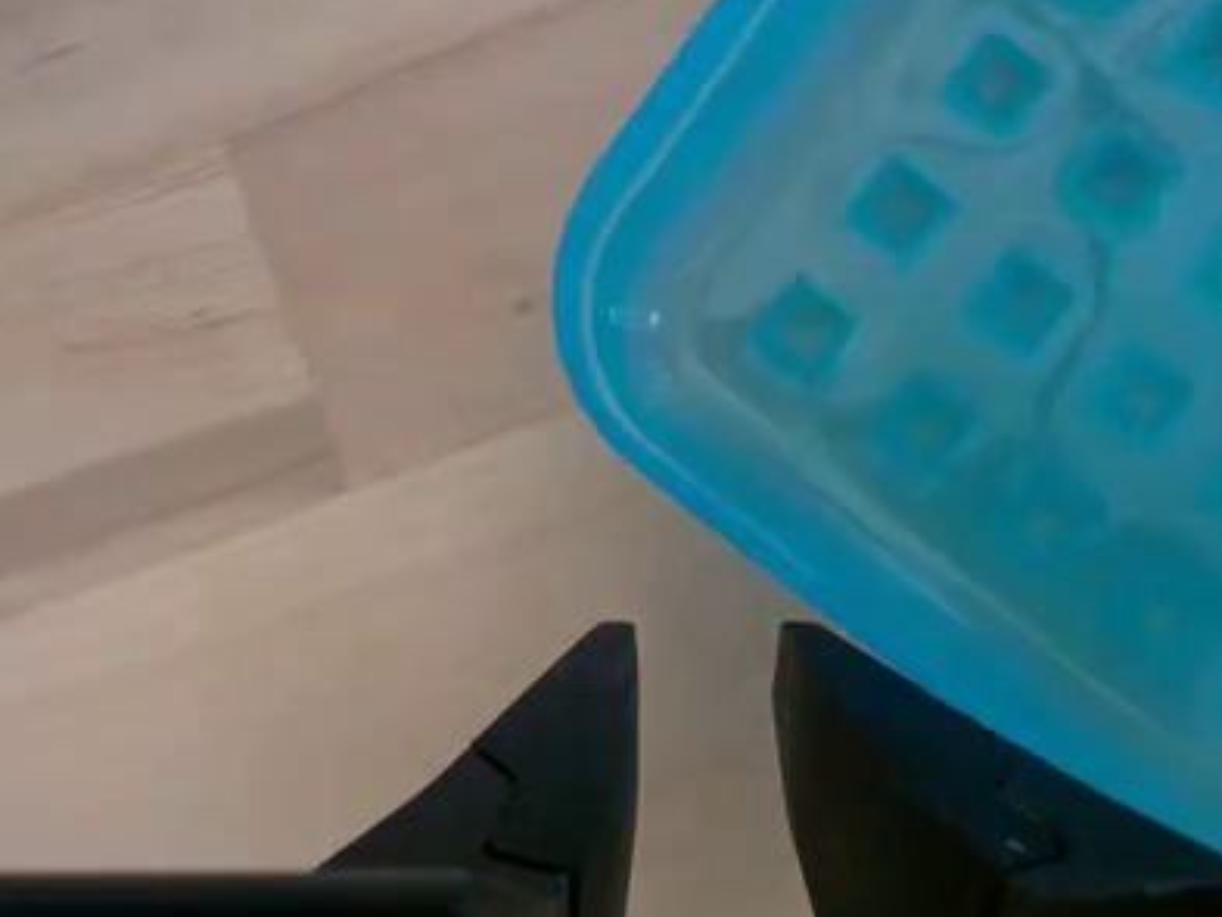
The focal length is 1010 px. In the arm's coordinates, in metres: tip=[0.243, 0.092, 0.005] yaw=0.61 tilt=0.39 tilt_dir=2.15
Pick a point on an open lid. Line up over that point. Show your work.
Open lid: at (1096, 340)
Going straight down, the gripper lands at: (684, 662)
Offset right in the picture ≈ 0.048 m
Offset up in the picture ≈ 0.039 m
Picture right, in the arm's axes = (cos(yaw), sin(yaw)) = (cos(0.61), sin(0.61)) = (0.820, 0.573)
Picture up, in the arm's axes = (-sin(yaw), cos(yaw)) = (-0.573, 0.820)
Move = offset right × picture right + offset up × picture up = 0.048 × (0.820, 0.573) + 0.039 × (-0.573, 0.820) = (0.017, 0.059) m
New position = tip + move = (0.243, 0.092) + (0.017, 0.059) = (0.260, 0.151) m
Length of the move = √(0.017² + 0.059²) = 0.061 m
Lined up already (within 0.02 m)? 0.061 ≥ 0.02, so no
